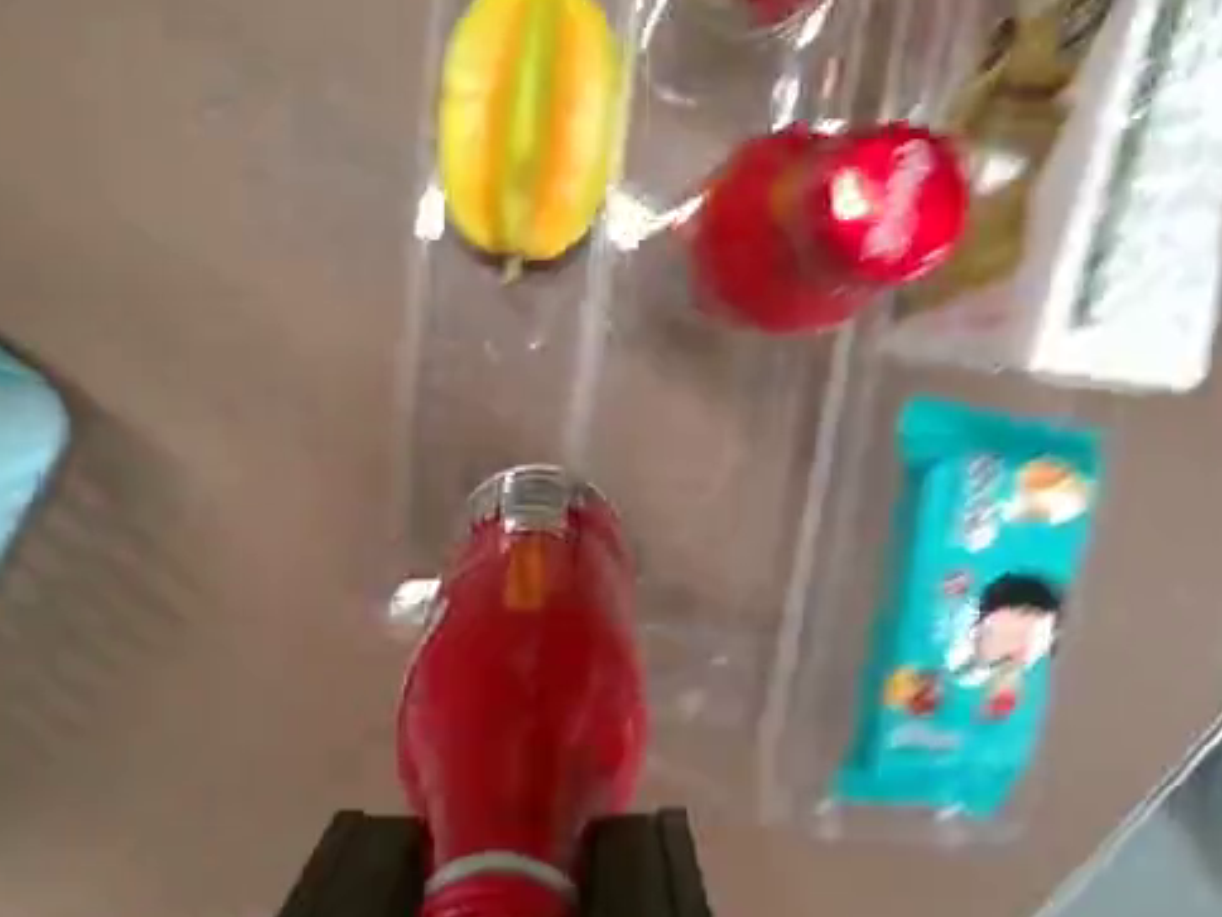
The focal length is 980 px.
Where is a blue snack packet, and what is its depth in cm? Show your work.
Pixel: (1001, 491)
Edges: (934, 810), (1005, 414)
Size in the image = sqrt((1005 - 934)**2 + (810 - 414)**2) = 402 px
Physical size ~ 11.7 cm
Depth = focal length * physical size / size in the image = 980 * 11.7 / 402 = 28.5 cm
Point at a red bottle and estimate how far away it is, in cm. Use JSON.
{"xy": [814, 221], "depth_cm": 18.3}
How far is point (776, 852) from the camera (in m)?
0.496
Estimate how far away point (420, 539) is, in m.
0.453
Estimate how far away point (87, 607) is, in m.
0.457
